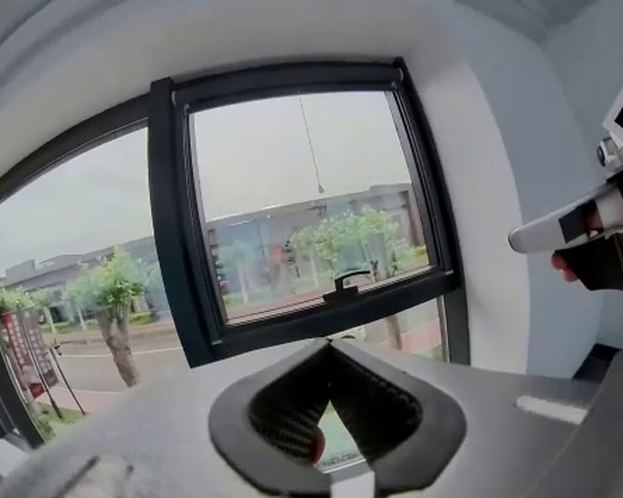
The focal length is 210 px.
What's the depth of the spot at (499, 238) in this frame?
It's roughly 48.7 cm from the lens.

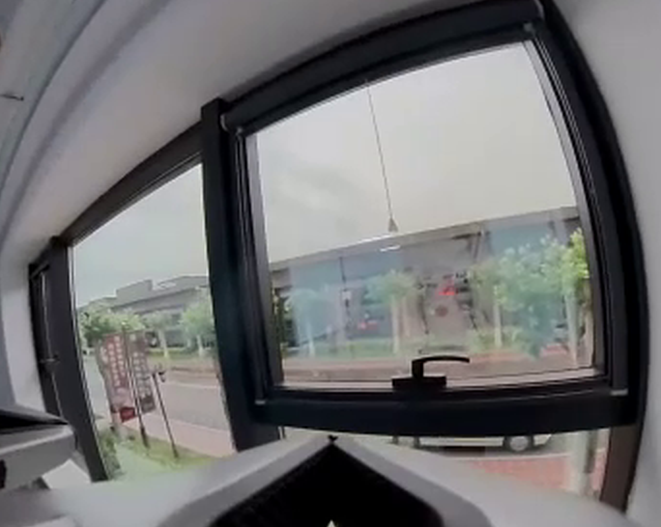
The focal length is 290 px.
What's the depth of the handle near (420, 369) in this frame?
It's roughly 58.8 cm from the lens.

